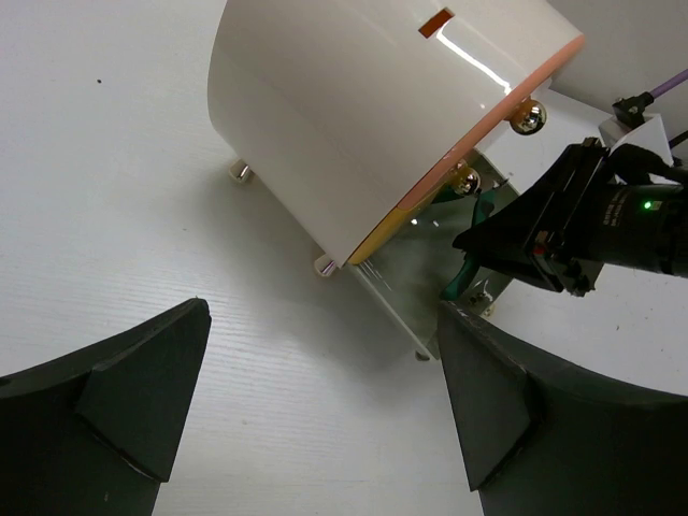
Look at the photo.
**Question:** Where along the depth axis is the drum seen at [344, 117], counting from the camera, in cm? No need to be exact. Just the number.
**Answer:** 24

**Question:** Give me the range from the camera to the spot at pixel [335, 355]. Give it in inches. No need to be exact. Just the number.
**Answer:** 15

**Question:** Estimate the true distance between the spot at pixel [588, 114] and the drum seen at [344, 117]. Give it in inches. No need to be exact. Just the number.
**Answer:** 26

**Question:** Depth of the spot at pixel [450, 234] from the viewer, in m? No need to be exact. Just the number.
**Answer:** 0.42

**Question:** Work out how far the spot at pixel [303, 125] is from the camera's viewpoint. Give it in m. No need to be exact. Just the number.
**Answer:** 0.25

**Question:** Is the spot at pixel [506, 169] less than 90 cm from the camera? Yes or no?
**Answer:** yes

